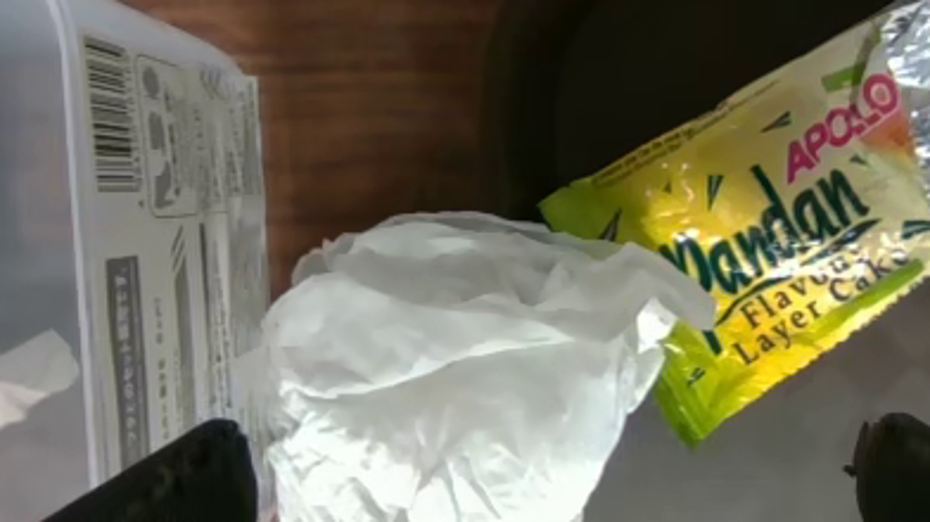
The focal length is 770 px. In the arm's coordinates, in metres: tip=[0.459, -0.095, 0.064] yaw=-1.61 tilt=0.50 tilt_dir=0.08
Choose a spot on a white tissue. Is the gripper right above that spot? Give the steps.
White tissue: at (466, 328)
Where the gripper would land: (550, 417)
Offset right in the image ≈ -0.013 m
Offset up in the image ≈ 0.013 m
Image right, in the arm's axes = (cos(yaw), sin(yaw)) = (cos(-1.61), sin(-1.61)) = (-0.039, -0.999)
Image up, in the arm's axes = (-sin(yaw), cos(yaw)) = (0.999, -0.039)
Move = offset right × image right + offset up × image up = -0.013 × (-0.039, -0.999) + 0.013 × (0.999, -0.039) = (0.013, 0.012) m
Goal = tip + move = (0.459, -0.095) + (0.013, 0.012) = (0.472, -0.083) m
Distance to move = √(0.013² + 0.012²) = 0.018 m
Lined up (within 0.02 m)? 0.018 < 0.02, so yes
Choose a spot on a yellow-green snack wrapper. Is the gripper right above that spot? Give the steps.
Yellow-green snack wrapper: at (772, 195)
Where the gripper would land: (550, 417)
Offset right in the image ≈ 0.039 m
Offset up in the image ≈ 0.034 m
Image right, in the arm's axes = (cos(yaw), sin(yaw)) = (cos(-1.61), sin(-1.61)) = (-0.039, -0.999)
Image up, in the arm's axes = (-sin(yaw), cos(yaw)) = (0.999, -0.039)
Move = offset right × image right + offset up × image up = 0.039 × (-0.039, -0.999) + 0.034 × (0.999, -0.039) = (0.032, -0.040) m
Goal = tip + move = (0.459, -0.095) + (0.032, -0.040) = (0.491, -0.135) m
Distance to move = √(0.032² + (-0.040)²) = 0.051 m
Lined up (within 0.02 m)? 0.051 ≥ 0.02, so no
